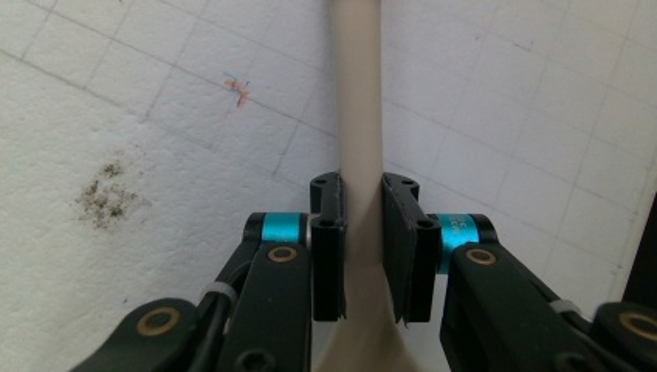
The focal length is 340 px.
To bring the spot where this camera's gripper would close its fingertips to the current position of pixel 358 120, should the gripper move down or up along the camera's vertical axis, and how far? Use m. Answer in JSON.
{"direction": "up", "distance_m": 0.026}

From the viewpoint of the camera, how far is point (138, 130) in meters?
0.112

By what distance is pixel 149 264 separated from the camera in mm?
108

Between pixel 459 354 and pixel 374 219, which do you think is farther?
pixel 374 219

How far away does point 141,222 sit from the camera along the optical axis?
10.9 cm

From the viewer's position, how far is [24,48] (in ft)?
0.375

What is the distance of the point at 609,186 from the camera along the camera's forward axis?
0.117 meters

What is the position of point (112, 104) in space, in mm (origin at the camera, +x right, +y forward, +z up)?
(-73, 113, 28)

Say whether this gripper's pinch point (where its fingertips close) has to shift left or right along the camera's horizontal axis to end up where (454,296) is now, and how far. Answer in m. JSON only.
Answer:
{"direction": "right", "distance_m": 0.017}

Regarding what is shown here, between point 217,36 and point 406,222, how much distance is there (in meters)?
0.093

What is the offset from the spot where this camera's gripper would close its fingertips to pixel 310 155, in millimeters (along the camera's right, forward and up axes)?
(-16, 0, 18)

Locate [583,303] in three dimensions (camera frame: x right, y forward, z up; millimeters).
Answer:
(86, 112, -39)

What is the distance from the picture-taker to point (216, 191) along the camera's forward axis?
111 mm

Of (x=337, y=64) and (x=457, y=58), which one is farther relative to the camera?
(x=457, y=58)

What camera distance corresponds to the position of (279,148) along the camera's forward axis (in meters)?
0.113

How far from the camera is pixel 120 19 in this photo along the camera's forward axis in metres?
0.116

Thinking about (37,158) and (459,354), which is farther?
(37,158)

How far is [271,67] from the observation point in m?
0.116

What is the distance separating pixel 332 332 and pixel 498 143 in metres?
0.084

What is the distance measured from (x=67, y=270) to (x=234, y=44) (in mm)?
92

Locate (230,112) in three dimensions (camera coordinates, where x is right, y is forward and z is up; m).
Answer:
(-0.033, 0.114, 0.025)

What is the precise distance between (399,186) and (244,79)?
66 millimetres

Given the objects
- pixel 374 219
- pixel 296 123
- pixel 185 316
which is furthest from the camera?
pixel 296 123

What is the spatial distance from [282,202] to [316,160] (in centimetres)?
1.8

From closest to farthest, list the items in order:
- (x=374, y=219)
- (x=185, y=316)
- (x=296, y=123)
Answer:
(x=185, y=316) < (x=374, y=219) < (x=296, y=123)

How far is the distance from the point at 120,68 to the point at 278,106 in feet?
0.183

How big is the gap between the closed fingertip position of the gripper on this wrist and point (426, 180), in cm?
2.6
